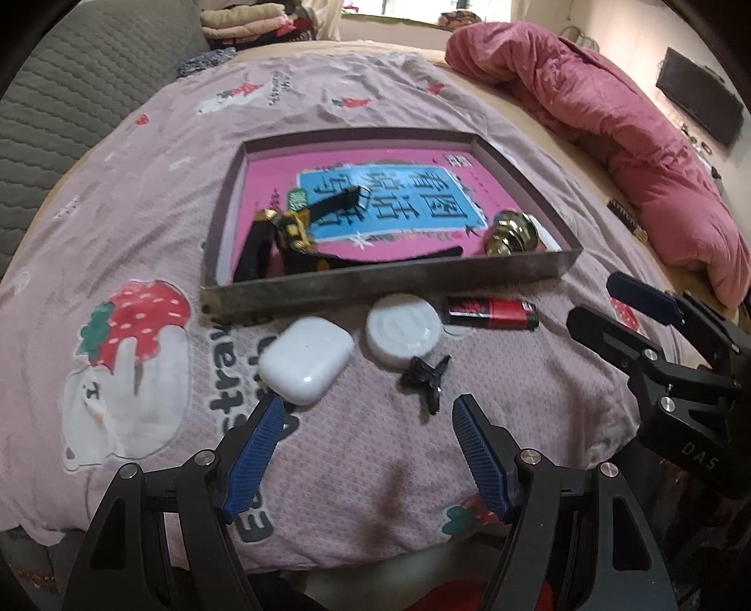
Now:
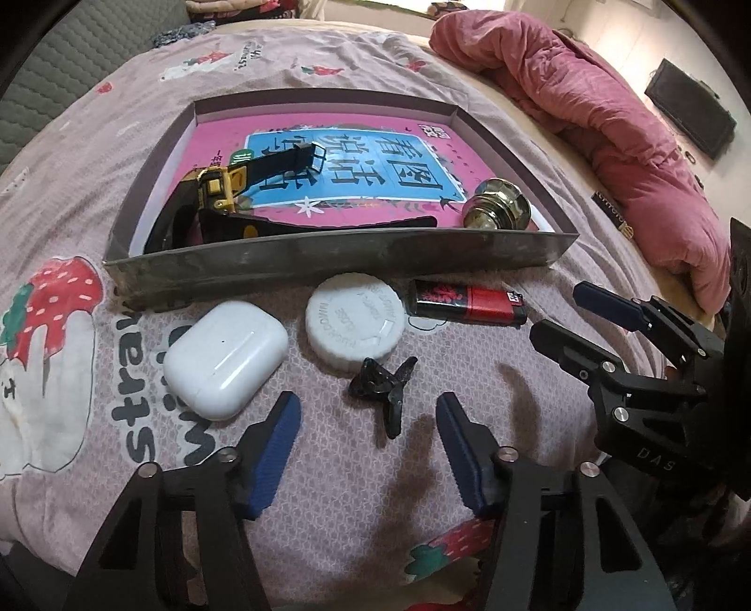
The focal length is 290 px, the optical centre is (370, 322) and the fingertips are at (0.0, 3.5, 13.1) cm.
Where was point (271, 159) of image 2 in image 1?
[327, 202]
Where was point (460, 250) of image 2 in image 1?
[483, 271]
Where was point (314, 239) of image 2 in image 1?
[372, 271]
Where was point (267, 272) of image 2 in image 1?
[335, 295]
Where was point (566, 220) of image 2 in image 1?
[572, 237]
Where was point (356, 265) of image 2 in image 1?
[402, 287]
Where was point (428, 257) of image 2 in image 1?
[457, 278]
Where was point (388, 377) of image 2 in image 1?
[429, 370]
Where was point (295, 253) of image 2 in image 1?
[358, 281]
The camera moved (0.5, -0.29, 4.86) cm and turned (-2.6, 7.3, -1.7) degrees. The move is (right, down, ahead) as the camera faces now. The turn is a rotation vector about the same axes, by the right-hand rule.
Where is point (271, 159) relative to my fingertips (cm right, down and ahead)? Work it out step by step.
Same point in image 1: (327, 202)
Lens distortion: too large to triangulate
Estimated depth ≈ 15.6 cm
Right of the camera ≈ -6.3 cm
Down from the camera ≈ -10.4 cm
Offset = (right, down, depth) - fingertips = (-6.3, -10.4, 15.6) - (0.0, 3.5, 13.1) = (-6.3, -13.9, 2.5) cm
Would closing now pinch that exact spot? no
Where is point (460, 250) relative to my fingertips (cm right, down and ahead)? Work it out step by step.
Same point in image 1: (483, 271)
Lens distortion: too large to triangulate
Estimated depth ≈ 15.6 cm
Right of the camera ≈ 5.1 cm
Down from the camera ≈ -4.1 cm
Offset = (right, down, depth) - fingertips = (5.1, -4.1, 15.6) - (0.0, 3.5, 13.1) = (5.1, -7.6, 2.5) cm
Would closing now pinch that exact spot? no
